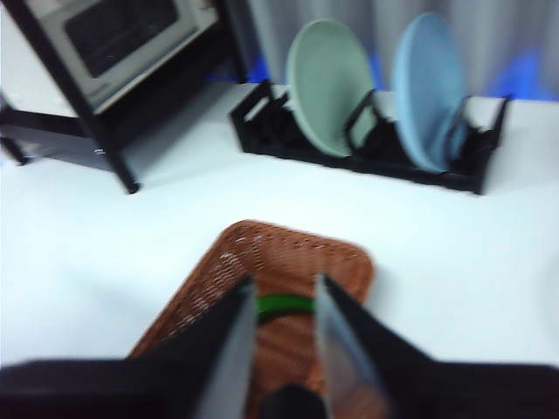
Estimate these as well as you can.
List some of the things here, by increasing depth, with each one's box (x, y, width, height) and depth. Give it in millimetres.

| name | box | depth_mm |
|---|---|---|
| green curved object | [257, 294, 57, 29] | 424 |
| brown plastic basket | [129, 221, 244, 197] | 482 |
| blue plate | [393, 12, 74, 161] | 545 |
| green plate | [286, 19, 90, 138] | 610 |
| white microwave oven | [0, 0, 217, 117] | 620 |
| black metal shelf rack | [0, 0, 246, 194] | 627 |
| black dish rack | [230, 79, 282, 116] | 710 |

